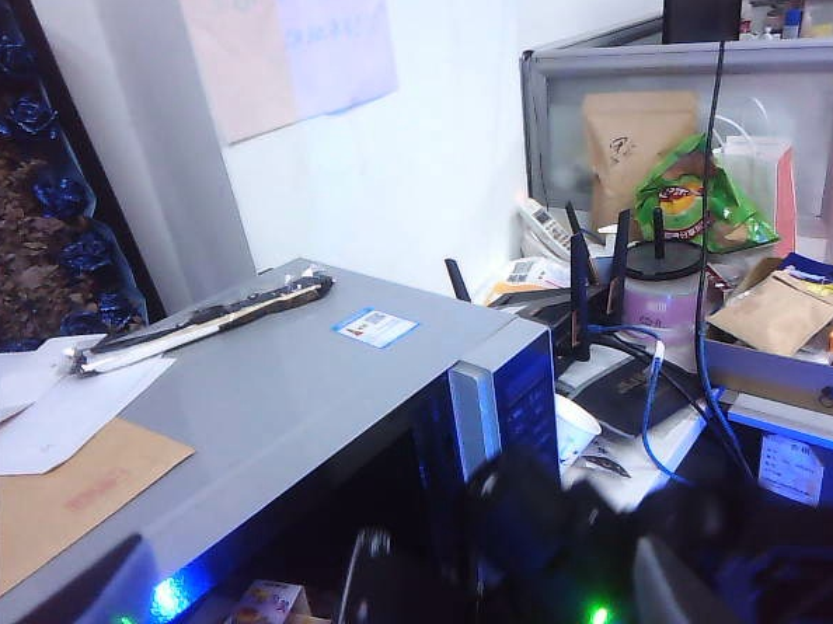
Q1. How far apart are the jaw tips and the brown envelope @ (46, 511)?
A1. ~364 mm

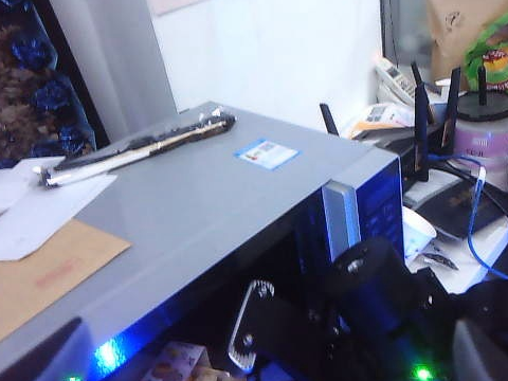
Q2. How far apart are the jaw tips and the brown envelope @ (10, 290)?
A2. ~365 mm

